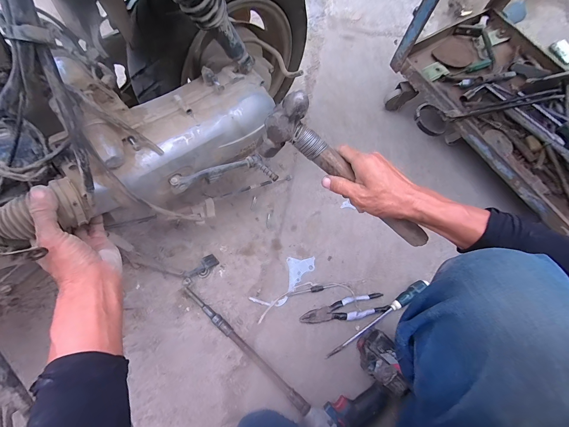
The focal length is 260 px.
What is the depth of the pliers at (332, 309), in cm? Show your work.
Edges: (299, 319), (388, 305)
Actual size parallel to the image plane ~ 21.2 cm
Size in the image = sqrt((388 - 299)**2 + (319 - 305)**2) = 90 px
Depth = focal length * actual size / size in the image = 260 * 21.2 / 90 = 61.2 cm
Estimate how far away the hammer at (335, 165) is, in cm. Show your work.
Edges: (289, 93), (420, 246)
Actual size parallel to the image plane ~ 30.1 cm
Size in the image = sqrt((420 - 289)**2 + (246 - 93)**2) = 201 px
Depth = focal length * actual size / size in the image = 260 * 30.1 / 201 = 38.9 cm
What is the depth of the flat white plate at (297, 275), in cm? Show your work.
Edges: (290, 257), (290, 291)
Actual size parallel to the image plane ~ 8.4 cm
Size in the image = 291 - 257 = 34 px
Depth = focal length * actual size / size in the image = 260 * 8.4 / 34 = 64.2 cm
